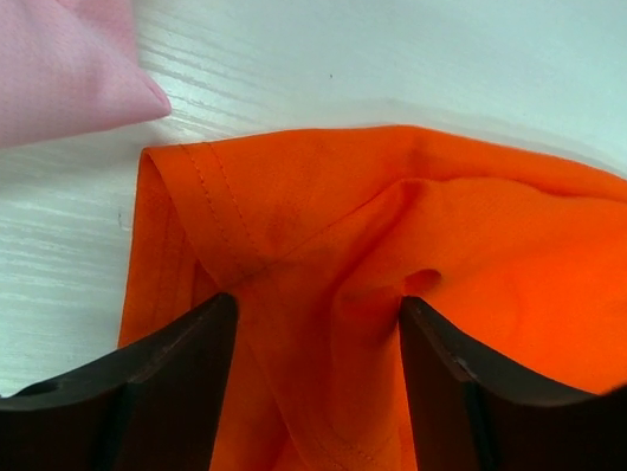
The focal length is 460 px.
<question>What depth would a depth sensor at the camera report for the surface at [31, 392] in cm? A rough figure will do.</question>
<answer>7 centimeters</answer>
<question>Tell me the distance from the viewpoint to the surface at [34, 314]. I need it in cm. A rough figure will do.</question>
<answer>13 centimeters</answer>
<question>From the camera's point of view, is the surface at [111, 335] or the surface at [6, 78] farther away?</question>
<answer>The surface at [111, 335]</answer>
<question>Compute the depth of the surface at [220, 133] in camera coordinates. I need it in cm. A rough figure will do.</question>
<answer>15 centimeters</answer>
